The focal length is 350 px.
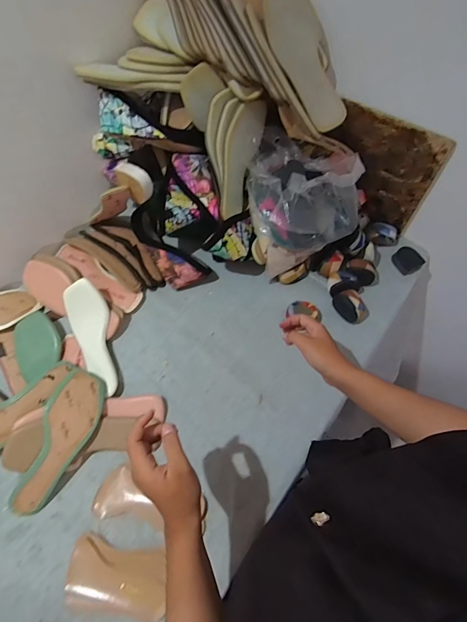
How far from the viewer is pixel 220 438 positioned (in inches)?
24.67

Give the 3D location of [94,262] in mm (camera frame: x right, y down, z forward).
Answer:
(-312, -110, 786)

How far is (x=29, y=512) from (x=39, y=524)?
0.026 metres

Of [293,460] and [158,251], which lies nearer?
[293,460]

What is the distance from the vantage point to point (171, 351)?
0.711 metres

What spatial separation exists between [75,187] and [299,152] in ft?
1.645

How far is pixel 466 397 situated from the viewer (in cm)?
107.3

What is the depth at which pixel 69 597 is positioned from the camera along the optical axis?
0.527 metres

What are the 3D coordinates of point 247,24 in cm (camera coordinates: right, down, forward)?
(2.1, -45.2, 52.1)

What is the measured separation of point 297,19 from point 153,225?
486 mm

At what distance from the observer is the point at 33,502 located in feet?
1.927

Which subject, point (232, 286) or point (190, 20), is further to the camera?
point (232, 286)

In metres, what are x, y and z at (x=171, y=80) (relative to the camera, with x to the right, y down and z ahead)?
(-0.114, -0.425, 0.622)

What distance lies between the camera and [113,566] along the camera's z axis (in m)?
0.537

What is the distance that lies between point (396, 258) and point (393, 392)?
0.399m

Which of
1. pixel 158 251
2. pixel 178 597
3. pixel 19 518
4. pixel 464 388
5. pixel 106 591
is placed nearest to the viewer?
pixel 178 597

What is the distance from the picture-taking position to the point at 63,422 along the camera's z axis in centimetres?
59.6

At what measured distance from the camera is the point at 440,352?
1051 millimetres

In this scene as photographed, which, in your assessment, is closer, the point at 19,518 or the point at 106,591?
the point at 106,591

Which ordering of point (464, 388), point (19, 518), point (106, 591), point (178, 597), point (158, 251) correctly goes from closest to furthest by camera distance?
point (178, 597), point (106, 591), point (19, 518), point (158, 251), point (464, 388)

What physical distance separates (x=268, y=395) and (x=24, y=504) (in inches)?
16.92

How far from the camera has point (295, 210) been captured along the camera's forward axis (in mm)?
622

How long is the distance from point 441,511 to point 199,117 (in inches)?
25.91
